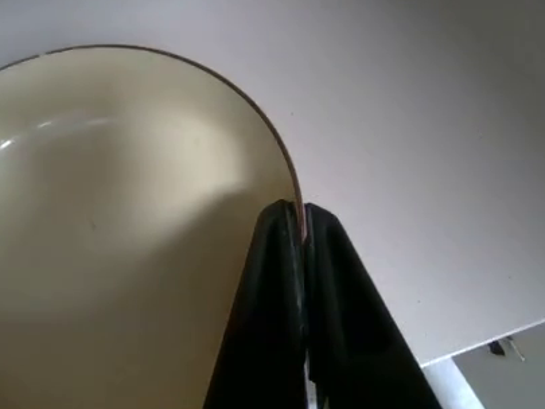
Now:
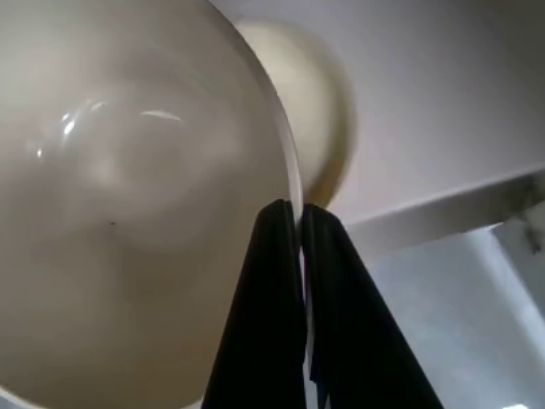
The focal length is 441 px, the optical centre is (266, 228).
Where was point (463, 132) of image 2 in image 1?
[483, 247]
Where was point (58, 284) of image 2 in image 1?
out of view
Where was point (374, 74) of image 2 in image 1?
[325, 146]
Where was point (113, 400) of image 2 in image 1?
out of view
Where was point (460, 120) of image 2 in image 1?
[475, 226]
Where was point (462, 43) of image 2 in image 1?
[461, 101]
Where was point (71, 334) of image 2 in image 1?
out of view
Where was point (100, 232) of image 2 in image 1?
out of view
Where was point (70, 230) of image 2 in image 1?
out of view
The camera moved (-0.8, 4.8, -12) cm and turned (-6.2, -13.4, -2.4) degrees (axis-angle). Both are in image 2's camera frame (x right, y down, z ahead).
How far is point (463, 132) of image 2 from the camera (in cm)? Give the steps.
In image 1: (483, 247)
Lens distortion: small
Without the rotation = (483, 247) rotated by (6.2, 13.4, 2.4) degrees = (631, 211)
Shift in x = 631 - 463 = 168 px
Pixels from centre = 631 - 266 = 365 px
Depth = (focal length * move right - pixels from centre * move ahead) / shift = (441 * (-0.8) - 365 * (-12)) / 168 = (-352.8 - (-4380)) / 168 = 4027.2 / 168 = 24.0 cm
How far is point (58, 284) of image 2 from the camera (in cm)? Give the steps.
In image 1: out of view, so can't triangulate
Estimated depth: about 18.6 cm
